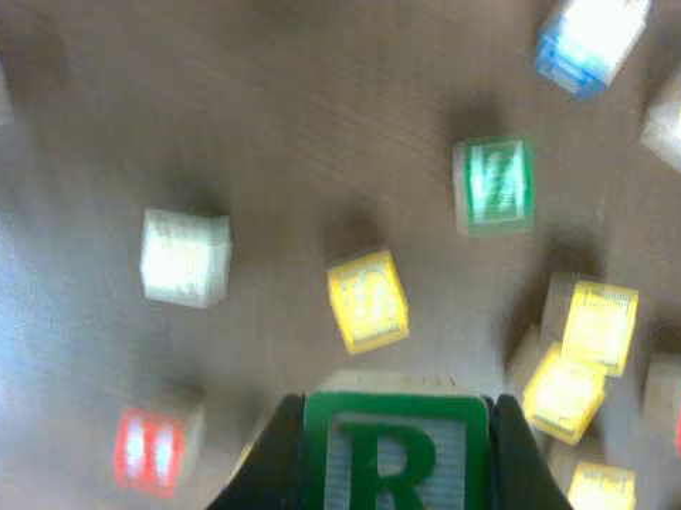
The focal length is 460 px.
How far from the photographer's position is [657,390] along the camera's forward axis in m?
0.226

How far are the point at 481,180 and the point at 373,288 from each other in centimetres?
6.8

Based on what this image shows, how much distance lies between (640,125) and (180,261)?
0.762ft

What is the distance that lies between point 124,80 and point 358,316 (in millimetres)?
165

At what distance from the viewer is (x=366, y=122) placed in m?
0.229

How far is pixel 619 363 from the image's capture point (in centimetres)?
20.4

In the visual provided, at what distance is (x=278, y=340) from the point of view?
24.7 centimetres

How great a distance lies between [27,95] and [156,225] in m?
0.104

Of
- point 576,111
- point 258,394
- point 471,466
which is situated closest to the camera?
point 471,466

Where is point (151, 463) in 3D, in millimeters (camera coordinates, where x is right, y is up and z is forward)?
(-91, -101, 229)

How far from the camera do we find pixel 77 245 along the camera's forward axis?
249 millimetres

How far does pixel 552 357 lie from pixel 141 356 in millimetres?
211

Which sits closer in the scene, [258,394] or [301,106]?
[301,106]

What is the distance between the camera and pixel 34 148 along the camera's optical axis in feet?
0.799

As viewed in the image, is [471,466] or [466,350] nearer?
[471,466]

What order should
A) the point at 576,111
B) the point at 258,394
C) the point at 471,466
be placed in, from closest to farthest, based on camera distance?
the point at 471,466, the point at 576,111, the point at 258,394

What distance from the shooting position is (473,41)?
22.0 centimetres

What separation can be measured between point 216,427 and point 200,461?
23 mm

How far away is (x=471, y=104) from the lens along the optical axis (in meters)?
0.224

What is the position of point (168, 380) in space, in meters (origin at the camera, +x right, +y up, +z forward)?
(-0.092, -0.068, 0.255)

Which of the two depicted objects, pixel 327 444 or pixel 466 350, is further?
pixel 466 350

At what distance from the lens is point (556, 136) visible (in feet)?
0.730

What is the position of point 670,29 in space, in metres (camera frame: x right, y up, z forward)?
(0.161, 0.111, 0.212)
